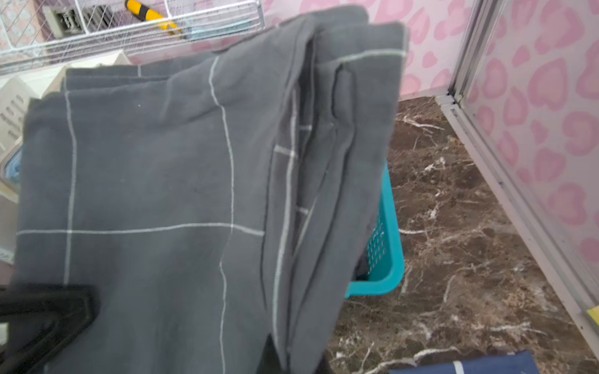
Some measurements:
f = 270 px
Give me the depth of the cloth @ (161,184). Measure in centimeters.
13.0 cm.
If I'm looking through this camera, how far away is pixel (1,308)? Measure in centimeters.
9.8 cm.
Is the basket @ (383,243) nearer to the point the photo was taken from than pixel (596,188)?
Yes.
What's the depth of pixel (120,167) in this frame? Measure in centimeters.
13.3 cm.
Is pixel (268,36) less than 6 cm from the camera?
No.
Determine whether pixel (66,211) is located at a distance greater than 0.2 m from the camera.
No.
